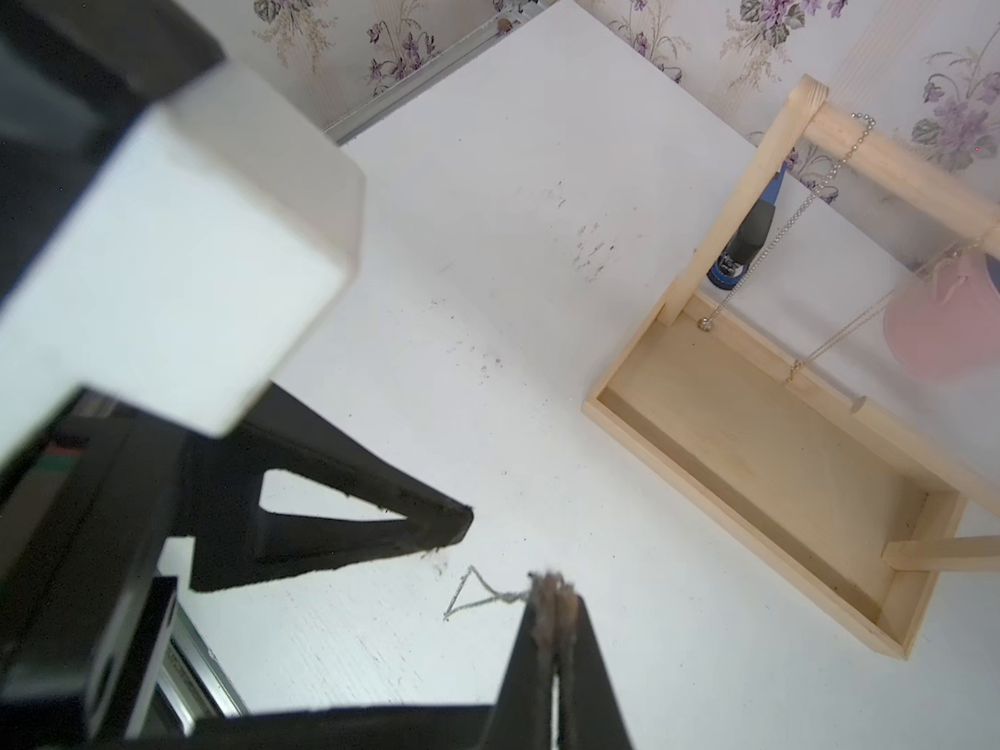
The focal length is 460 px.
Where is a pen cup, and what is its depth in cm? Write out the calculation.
Location: (953, 326)
Edge pixels: (947, 260), (982, 366)
Size in the image = sqrt((982 - 947)^2 + (366 - 260)^2) = 112 px
Actual size ≈ 9.5 cm
Distance = focal length * actual size / size in the image = 460 * 9.5 / 112 = 39.0 cm
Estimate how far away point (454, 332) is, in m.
0.445
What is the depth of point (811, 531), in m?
0.404
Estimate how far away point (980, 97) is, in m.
0.403
